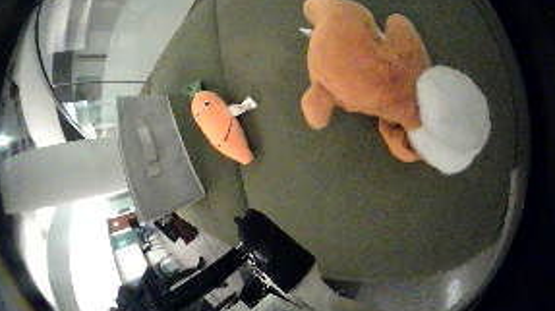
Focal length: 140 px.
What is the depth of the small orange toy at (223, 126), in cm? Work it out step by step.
Actual size ≈ 7.0 cm
Opposite edges: (209, 141), (239, 111)
Size in pixels = √((239 - 209)² + (141 - 111)²) = 42 px
Depth = focal length × actual size / size in pixels = 140 × 7.0 / 42 = 23.3 cm
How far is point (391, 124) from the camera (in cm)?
10.2
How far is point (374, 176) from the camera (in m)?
0.149
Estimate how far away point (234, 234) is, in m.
0.330
